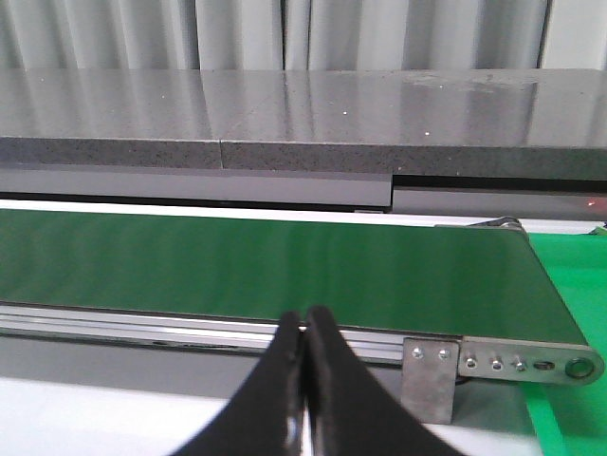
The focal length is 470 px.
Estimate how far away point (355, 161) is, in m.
0.585
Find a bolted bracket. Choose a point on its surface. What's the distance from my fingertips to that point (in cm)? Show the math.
Where the fingertips would meet: pixel (312, 345), depth ~ 11.7 cm
Bolted bracket: pixel (432, 365), depth ~ 29.8 cm
Forward = object depth - fingertip depth = 29.8 - 11.7 = 18.1 cm
Right of the fingertips ~ 8.1 cm
Down from the fingertips ~ 6.2 cm
Distance = sqrt(forward**2 + right**2 + down**2) = sqrt(18.1**2 + 8.1**2 + 6.2**2) = 20.8 cm
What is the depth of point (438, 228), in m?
0.423
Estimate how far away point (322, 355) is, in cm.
8.9
